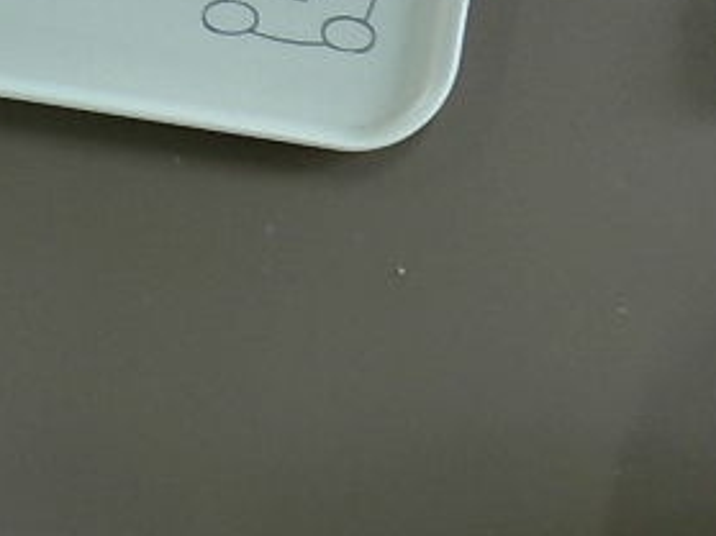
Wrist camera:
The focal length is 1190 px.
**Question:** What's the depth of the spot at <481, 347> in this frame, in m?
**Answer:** 0.40 m

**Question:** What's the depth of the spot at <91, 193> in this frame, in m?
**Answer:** 0.41 m

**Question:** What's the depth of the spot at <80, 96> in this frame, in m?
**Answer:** 0.41 m

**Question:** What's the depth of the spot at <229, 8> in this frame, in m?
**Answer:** 0.41 m

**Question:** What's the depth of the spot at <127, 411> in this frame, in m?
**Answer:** 0.40 m

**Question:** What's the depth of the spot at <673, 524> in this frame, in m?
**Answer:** 0.39 m

